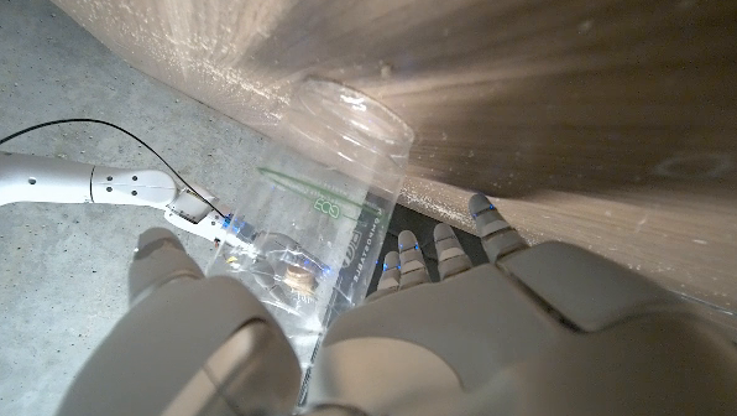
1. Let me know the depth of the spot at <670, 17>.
Approx. 39 mm
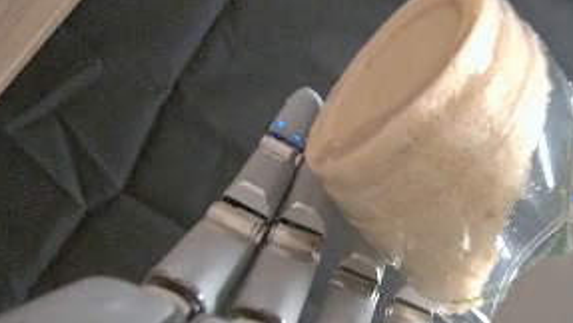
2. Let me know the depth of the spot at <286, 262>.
Approx. 109 mm
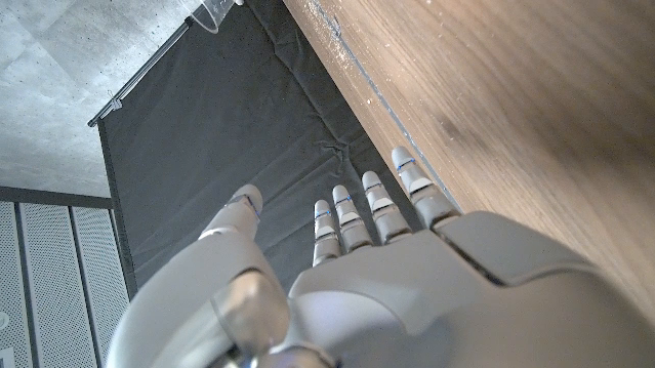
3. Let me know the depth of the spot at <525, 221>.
Approx. 161 mm
